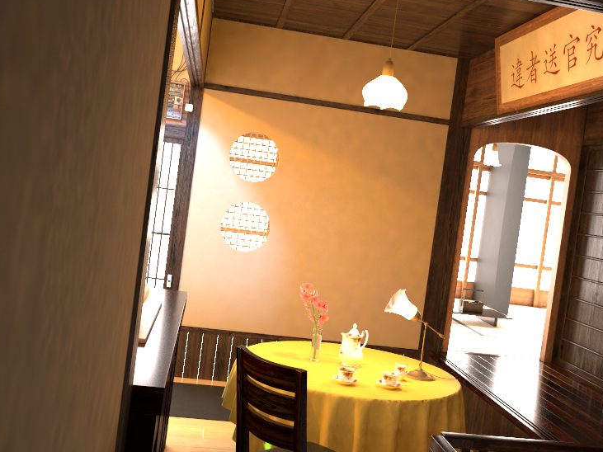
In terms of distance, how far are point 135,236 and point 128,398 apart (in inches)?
23.2

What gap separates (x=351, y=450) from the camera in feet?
12.0

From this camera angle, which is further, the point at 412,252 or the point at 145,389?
the point at 412,252

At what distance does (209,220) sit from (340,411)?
113 inches

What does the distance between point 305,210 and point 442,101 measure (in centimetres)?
154

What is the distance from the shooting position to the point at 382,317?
6.42 metres

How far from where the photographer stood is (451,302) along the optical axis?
648 cm

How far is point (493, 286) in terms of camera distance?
10.2 meters

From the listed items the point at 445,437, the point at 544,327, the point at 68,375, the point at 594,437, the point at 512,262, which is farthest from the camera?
the point at 512,262

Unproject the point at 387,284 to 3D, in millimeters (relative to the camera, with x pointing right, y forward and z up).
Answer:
(754, 6408, -518)

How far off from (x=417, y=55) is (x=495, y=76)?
2.77ft

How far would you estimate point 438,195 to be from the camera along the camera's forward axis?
6.42 m

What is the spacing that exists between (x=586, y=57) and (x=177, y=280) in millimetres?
3644

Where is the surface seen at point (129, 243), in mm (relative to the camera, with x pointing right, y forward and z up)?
(-443, 1906, -46)

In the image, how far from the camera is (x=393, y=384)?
3.92 meters

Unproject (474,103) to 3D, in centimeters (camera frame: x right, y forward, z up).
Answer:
(146, 612, 103)

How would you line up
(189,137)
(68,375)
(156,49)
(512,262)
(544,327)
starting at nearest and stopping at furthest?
(68,375), (156,49), (189,137), (544,327), (512,262)

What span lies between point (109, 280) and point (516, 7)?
3.90 metres

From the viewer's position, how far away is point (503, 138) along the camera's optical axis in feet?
21.2

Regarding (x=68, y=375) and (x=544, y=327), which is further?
(x=544, y=327)

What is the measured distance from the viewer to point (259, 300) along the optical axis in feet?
20.6

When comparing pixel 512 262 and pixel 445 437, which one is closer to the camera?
pixel 445 437

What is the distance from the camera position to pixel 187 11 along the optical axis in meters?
3.48
